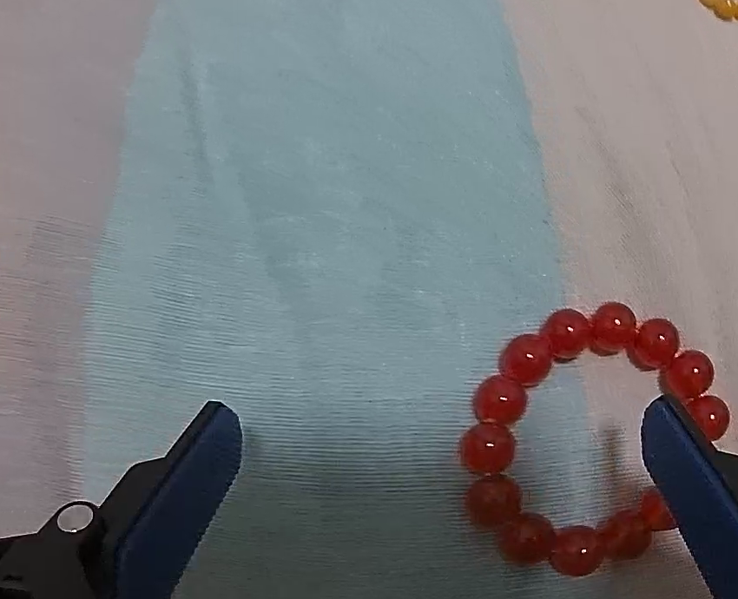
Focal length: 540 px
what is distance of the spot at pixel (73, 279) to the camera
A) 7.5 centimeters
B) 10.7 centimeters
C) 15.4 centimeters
C
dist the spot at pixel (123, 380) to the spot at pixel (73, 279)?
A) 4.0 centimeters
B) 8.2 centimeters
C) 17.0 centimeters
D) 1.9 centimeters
A
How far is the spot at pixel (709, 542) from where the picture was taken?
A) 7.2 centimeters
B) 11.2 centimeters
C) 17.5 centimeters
A
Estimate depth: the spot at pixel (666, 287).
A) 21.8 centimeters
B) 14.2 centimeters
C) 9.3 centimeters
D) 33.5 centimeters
B
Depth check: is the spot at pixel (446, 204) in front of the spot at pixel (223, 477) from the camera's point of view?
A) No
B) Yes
A
